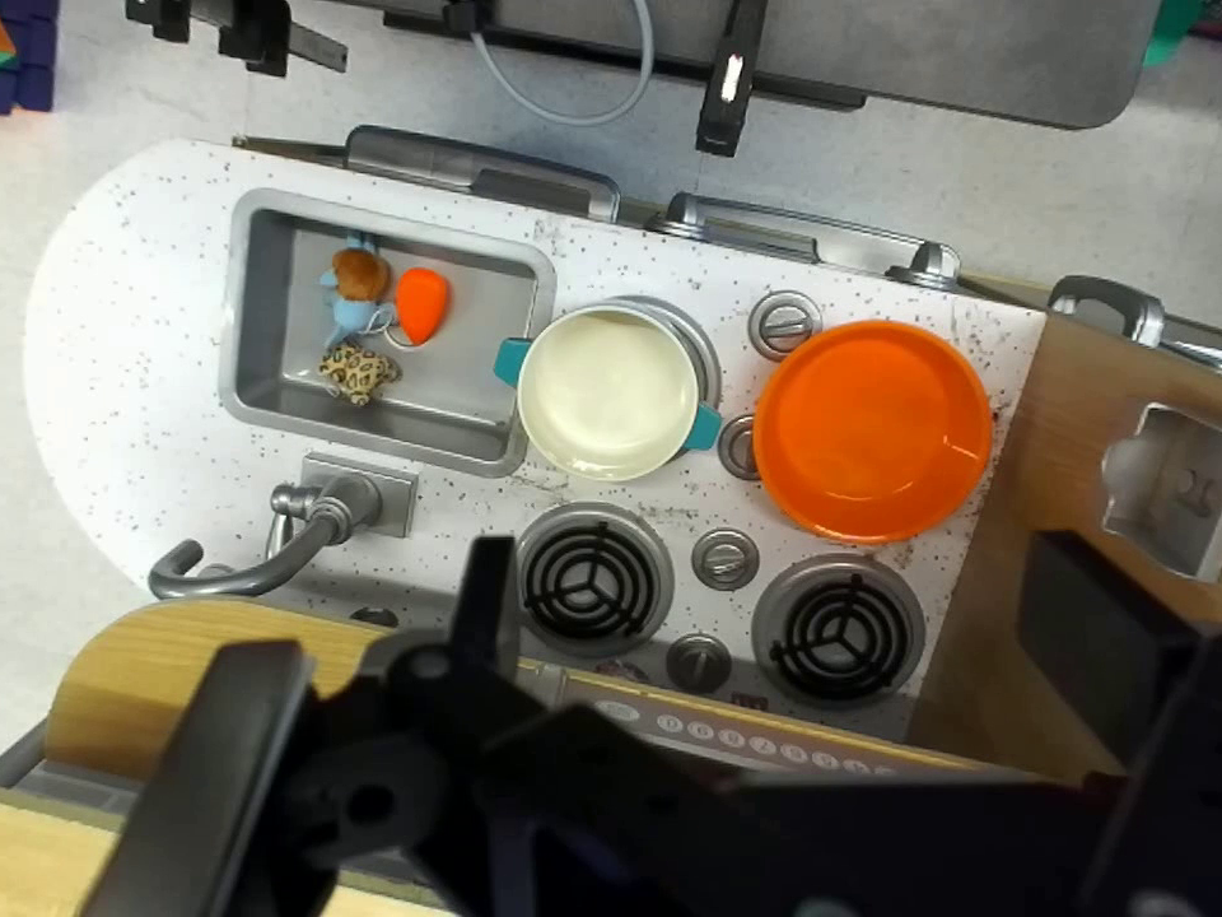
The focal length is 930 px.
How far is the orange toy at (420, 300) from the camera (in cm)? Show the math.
Actual size ≈ 5.9 cm
Edges: (411, 342), (428, 270)
Size in pixels = sqrt((428 - 411)^2 + (342 - 270)^2) = 74 px
Depth = focal length * actual size / size in pixels = 930 * 5.9 / 74 = 74.1 cm
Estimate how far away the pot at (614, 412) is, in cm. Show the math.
Actual size ≈ 13.1 cm
Edges: (524, 430), (693, 358)
Size in pixels = sqrt((693 - 524)^2 + (430 - 358)^2) = 184 px
Depth = focal length * actual size / size in pixels = 930 * 13.1 / 184 = 66.2 cm
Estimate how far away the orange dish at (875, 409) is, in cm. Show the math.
Actual size ≈ 16.2 cm
Edges: (754, 432), (990, 432)
Size in pixels = 990 - 754 = 236 px
Depth = focal length * actual size / size in pixels = 930 * 16.2 / 236 = 63.8 cm
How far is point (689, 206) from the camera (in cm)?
70.0
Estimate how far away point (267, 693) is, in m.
0.098
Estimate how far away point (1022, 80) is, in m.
0.418
